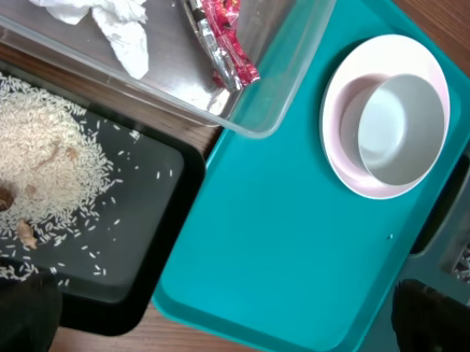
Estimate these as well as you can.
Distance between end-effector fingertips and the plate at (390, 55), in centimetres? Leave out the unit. 38.6
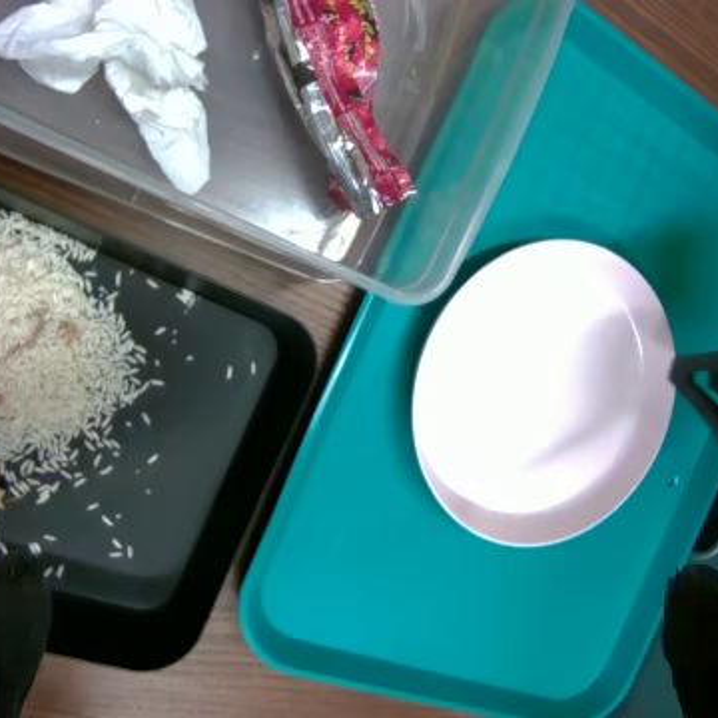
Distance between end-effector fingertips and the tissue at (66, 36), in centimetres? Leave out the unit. 25.3
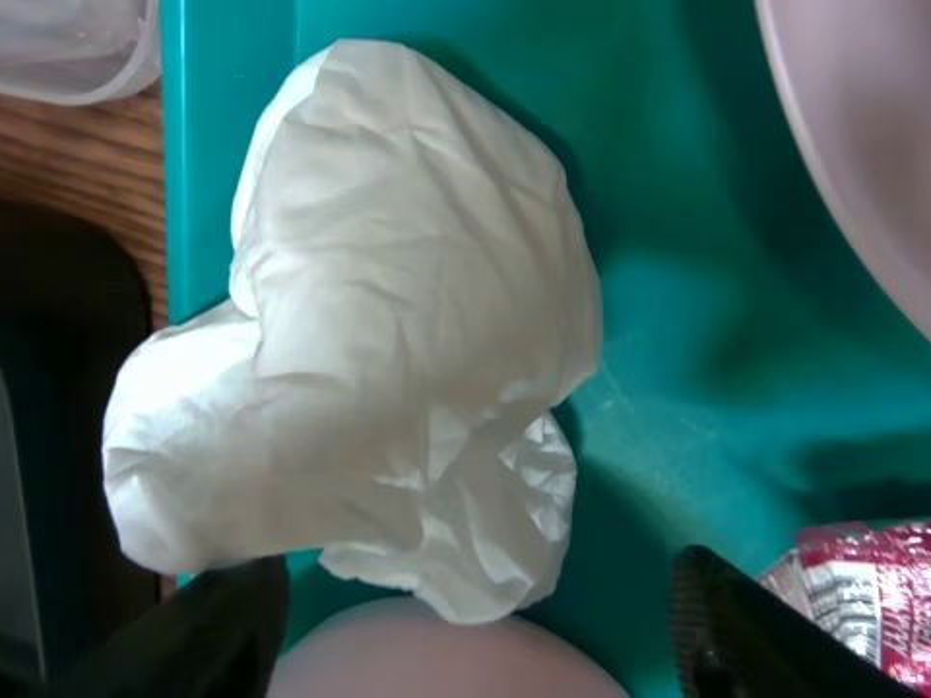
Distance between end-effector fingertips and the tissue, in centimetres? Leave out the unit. 3.4
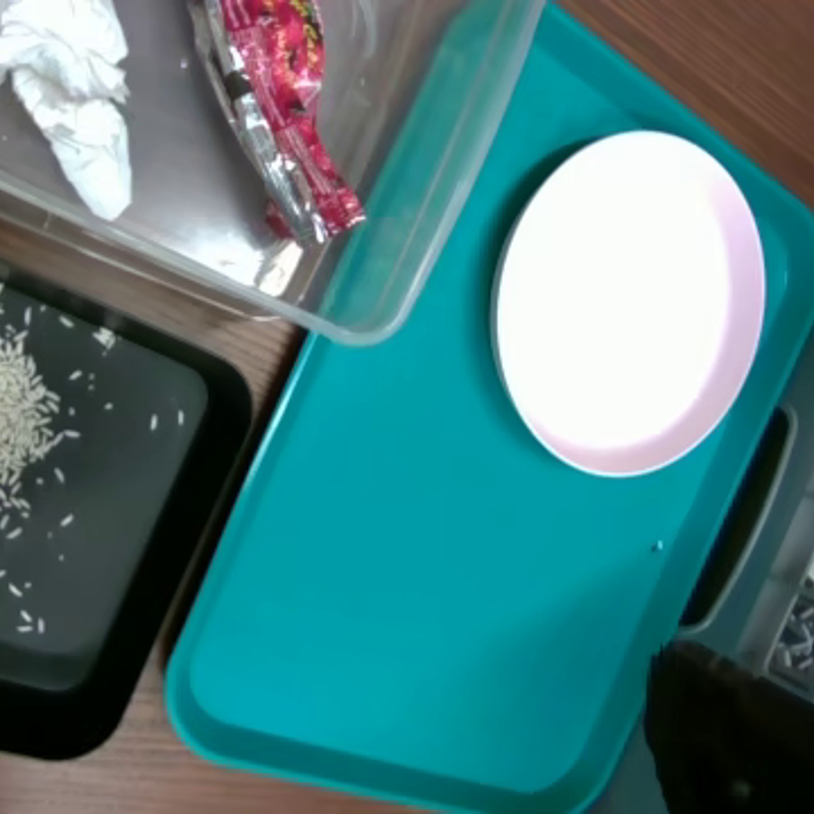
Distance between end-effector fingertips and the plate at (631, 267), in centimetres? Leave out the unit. 38.6
